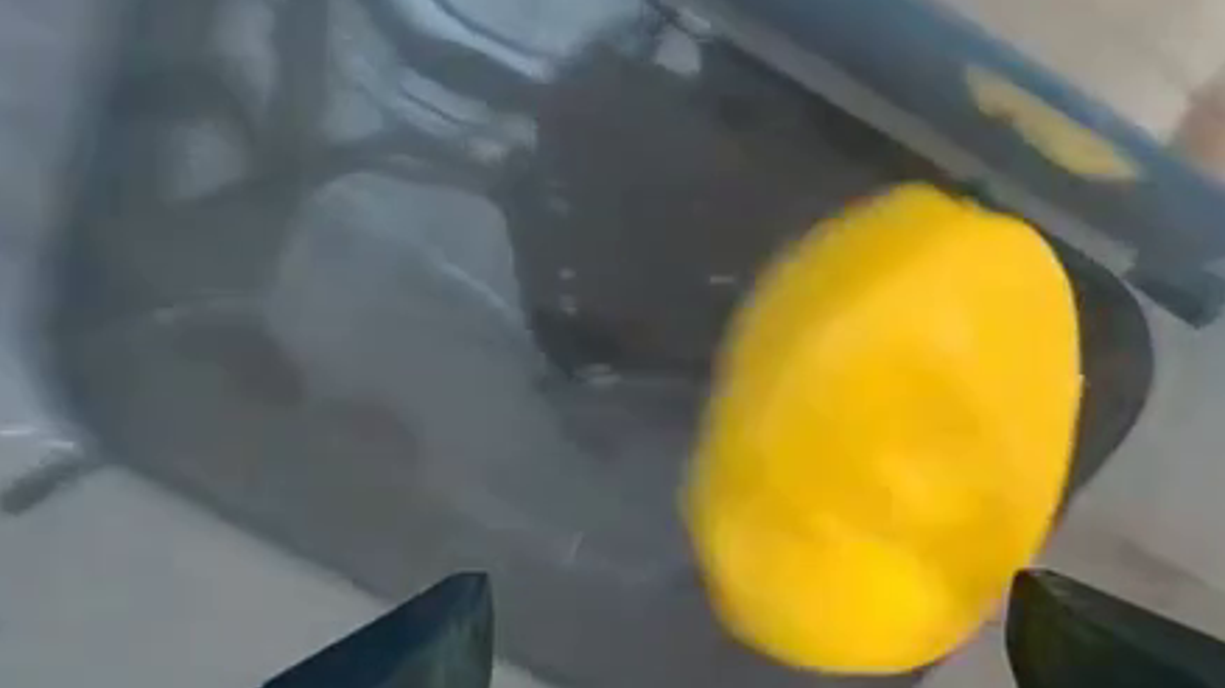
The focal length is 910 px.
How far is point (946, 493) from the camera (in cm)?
10.7
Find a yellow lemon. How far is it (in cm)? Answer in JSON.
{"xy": [893, 468], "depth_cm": 10.6}
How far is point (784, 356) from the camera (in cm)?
10.6
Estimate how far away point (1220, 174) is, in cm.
13.3
